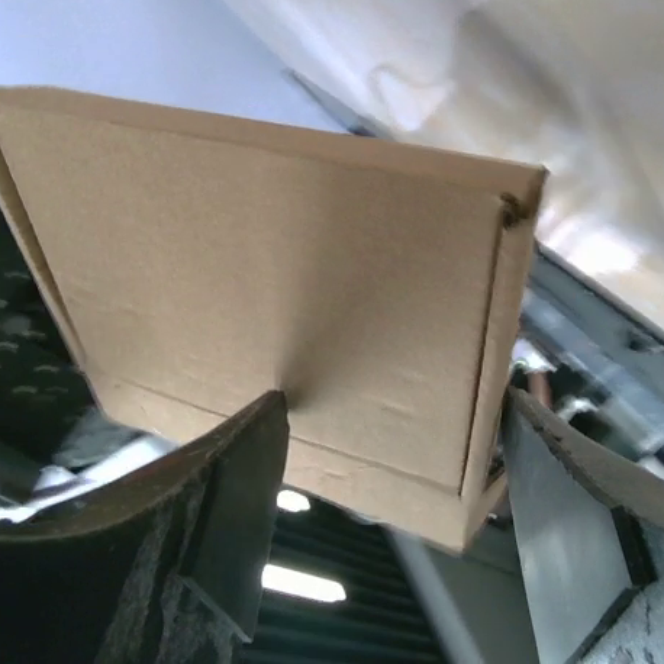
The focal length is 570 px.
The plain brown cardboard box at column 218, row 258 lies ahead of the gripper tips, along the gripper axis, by 1.4 cm.
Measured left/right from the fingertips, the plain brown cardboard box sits 4.0 cm left.
